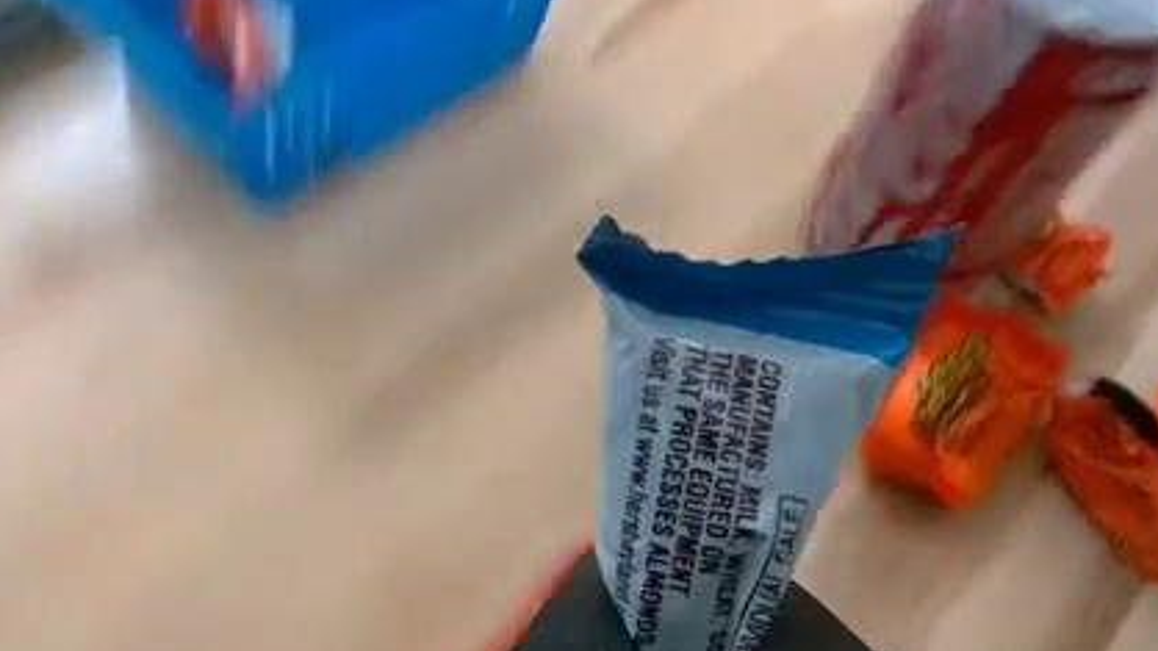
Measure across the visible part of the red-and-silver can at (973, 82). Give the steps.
True size ~ 5.8 cm
Edges: (900, 41), (1095, 152)
Size in pixels = sqrt((1095 - 900)**2 + (152 - 41)**2) = 224 px
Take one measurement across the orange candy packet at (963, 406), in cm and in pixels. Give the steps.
True size ~ 6.5 cm
Edges: (919, 488), (1014, 313)
Size in pixels = sqrt((1014 - 919)**2 + (488 - 313)**2) = 199 px
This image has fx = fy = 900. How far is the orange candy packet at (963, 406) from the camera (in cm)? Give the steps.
Depth = focal length * true size / size in pixels = 900 * 6.5 / 199 = 29.4 cm
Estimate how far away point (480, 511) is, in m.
0.272
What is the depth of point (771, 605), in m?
0.079
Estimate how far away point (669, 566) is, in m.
0.080
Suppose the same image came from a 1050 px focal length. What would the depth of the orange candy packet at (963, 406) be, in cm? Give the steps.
Depth = focal length * true size / size in pixels = 1050 * 6.5 / 199 = 34.3 cm
